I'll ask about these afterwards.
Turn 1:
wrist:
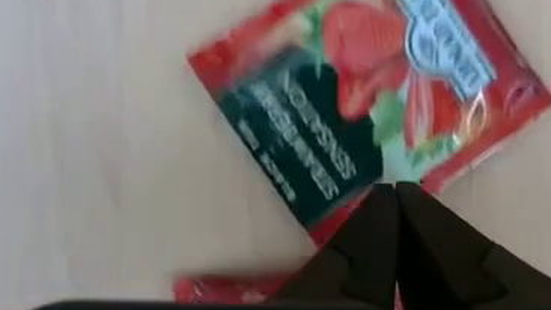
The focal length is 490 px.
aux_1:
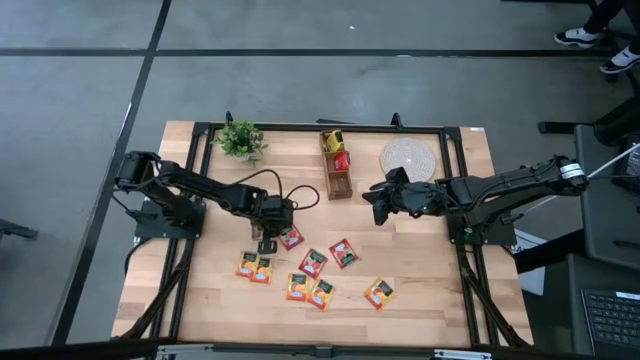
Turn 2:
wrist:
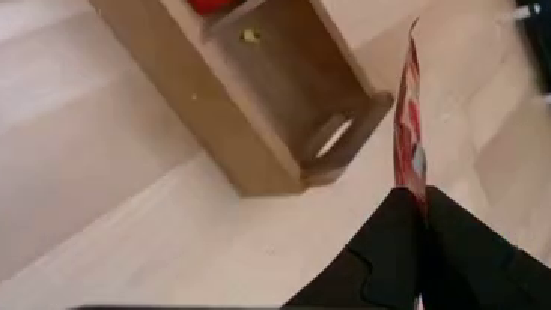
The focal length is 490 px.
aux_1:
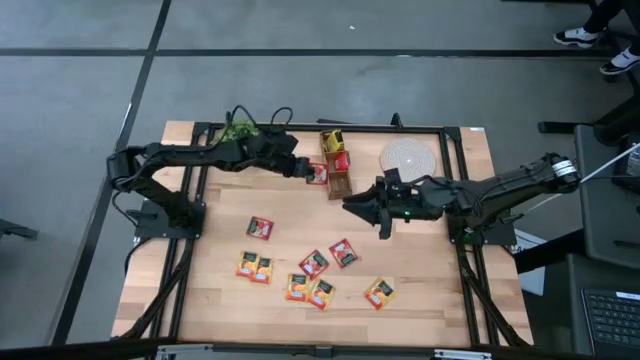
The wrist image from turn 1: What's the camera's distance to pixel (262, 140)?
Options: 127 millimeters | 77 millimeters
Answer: 127 millimeters
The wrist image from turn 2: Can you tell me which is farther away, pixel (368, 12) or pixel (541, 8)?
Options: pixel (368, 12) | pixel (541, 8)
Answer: pixel (541, 8)
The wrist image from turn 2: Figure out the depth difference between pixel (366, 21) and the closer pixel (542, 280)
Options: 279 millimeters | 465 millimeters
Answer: 279 millimeters
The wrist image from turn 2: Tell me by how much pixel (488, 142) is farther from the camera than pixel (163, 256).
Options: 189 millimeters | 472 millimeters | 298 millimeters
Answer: 189 millimeters
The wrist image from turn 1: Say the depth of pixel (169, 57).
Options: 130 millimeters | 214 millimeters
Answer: 130 millimeters
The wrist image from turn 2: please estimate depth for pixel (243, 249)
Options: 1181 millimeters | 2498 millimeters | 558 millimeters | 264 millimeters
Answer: 264 millimeters
